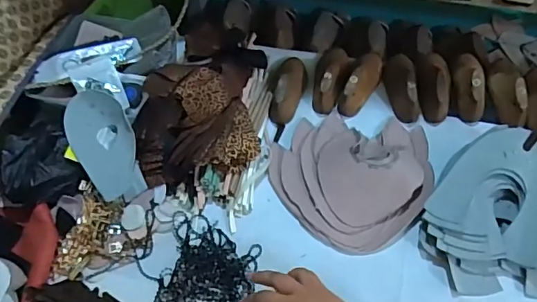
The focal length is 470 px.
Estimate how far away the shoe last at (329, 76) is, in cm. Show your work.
Edge pixels: (342, 49), (315, 111)
True size ≈ 11.4 cm
Size in pixels = √((342 - 315)² + (111 - 49)²) = 68 px
Depth = focal length · true size / size in pixels = 470 · 11.4 / 68 = 78.8 cm
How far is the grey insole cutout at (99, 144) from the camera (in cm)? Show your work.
Edge pixels: (80, 91), (131, 198)
True size ≈ 16.9 cm
Size in pixels = √((131 - 80)² + (198 - 91)²) = 119 px
Depth = focal length · true size / size in pixels = 470 · 16.9 / 119 = 66.7 cm
